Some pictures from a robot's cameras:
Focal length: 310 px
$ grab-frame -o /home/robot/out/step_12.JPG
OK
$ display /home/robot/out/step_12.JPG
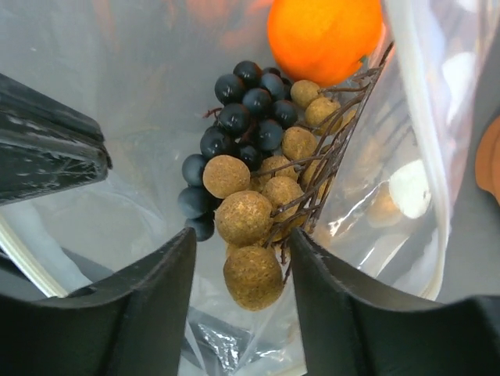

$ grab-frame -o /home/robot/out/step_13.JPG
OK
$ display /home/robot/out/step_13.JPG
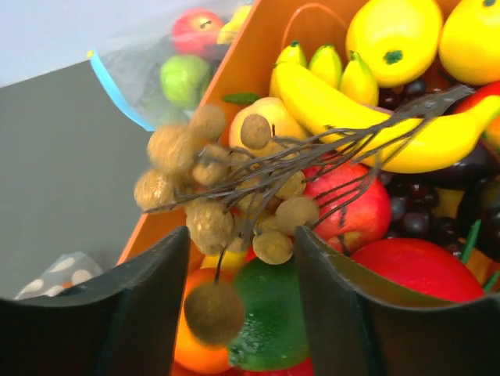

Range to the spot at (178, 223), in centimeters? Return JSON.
{"answer_cm": 26.3}
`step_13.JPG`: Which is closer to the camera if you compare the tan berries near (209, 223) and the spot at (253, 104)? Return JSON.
{"answer": "tan berries near (209, 223)"}
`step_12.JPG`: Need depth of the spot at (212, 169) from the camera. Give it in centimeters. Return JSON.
{"answer_cm": 15.8}
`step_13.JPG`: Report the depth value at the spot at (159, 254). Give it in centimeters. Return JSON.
{"answer_cm": 10.3}
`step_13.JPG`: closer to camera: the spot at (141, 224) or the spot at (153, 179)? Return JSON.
{"answer": "spot at (153, 179)"}
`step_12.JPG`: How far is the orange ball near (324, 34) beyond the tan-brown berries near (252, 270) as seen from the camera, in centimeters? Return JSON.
{"answer_cm": 5.5}
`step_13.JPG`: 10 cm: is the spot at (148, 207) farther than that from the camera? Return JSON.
{"answer": true}
